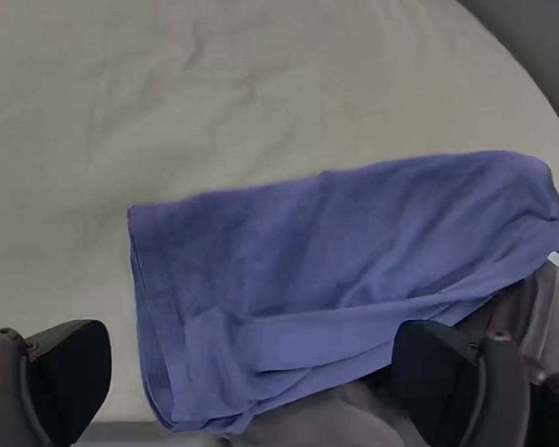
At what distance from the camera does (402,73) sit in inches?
14.45

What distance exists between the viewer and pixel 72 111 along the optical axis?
215 mm

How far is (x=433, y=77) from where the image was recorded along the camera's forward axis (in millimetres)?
395

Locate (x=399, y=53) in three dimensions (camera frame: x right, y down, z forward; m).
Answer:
(0.211, -0.276, 0.392)

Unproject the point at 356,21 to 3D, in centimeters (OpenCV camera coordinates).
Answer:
(14.6, -34.7, 39.9)

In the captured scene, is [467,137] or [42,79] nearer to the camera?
[42,79]

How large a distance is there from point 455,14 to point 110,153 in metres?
1.046

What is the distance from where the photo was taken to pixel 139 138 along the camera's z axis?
226 mm

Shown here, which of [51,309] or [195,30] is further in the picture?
[195,30]

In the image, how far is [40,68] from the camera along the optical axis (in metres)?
0.220

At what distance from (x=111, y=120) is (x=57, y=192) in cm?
8.6

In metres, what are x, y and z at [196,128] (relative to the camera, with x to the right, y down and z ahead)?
(-0.077, -0.088, 0.244)

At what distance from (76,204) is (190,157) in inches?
4.53

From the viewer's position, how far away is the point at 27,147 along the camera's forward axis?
0.191 meters

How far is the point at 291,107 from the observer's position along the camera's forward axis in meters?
0.282

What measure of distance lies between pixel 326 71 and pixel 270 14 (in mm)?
144

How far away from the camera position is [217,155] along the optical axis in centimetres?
25.0

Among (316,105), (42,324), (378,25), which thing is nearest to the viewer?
(42,324)

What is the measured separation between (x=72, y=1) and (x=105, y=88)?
0.264 m

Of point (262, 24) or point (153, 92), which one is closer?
point (153, 92)

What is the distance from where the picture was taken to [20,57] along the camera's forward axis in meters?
0.216

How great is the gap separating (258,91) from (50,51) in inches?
11.13

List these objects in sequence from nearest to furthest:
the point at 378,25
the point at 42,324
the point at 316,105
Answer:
the point at 42,324 < the point at 316,105 < the point at 378,25
